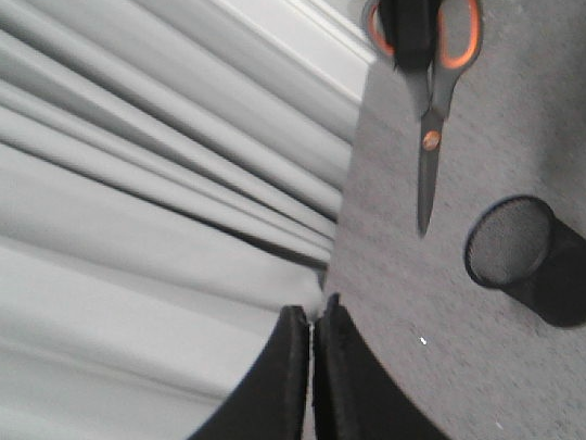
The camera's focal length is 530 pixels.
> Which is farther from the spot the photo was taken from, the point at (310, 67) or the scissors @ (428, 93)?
point at (310, 67)
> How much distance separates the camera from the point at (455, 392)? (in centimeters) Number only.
54.0
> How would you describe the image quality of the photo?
The image is somewhat soft and grainy, with muted colours.
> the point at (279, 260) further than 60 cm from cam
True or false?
true
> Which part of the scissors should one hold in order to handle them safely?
The handles, not the blades.
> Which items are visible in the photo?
The photo shows a pair of scissors, a black mesh cup, a pale curtain, a grey surface and dark gripper parts.
